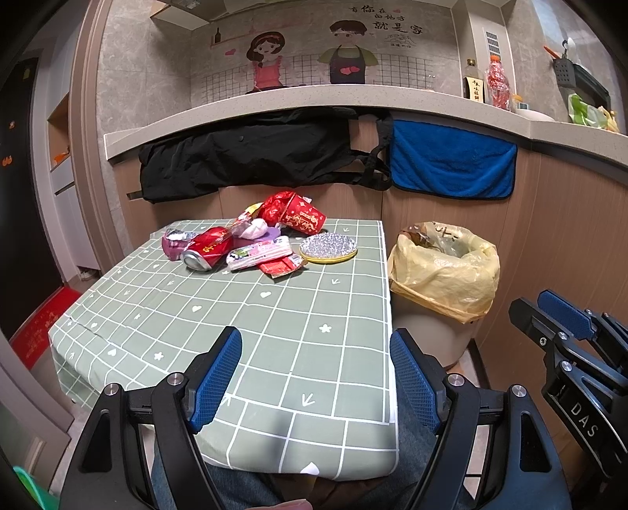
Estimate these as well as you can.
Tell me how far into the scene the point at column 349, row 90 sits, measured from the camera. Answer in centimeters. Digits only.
42
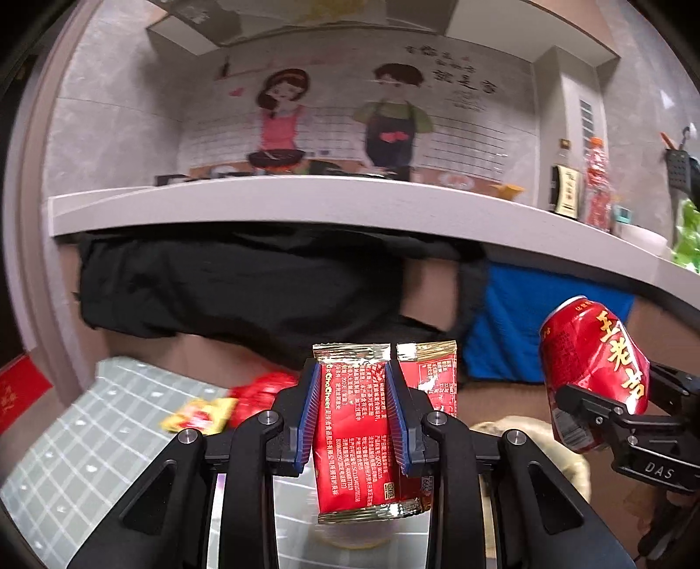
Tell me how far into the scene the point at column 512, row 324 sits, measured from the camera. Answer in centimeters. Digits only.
31
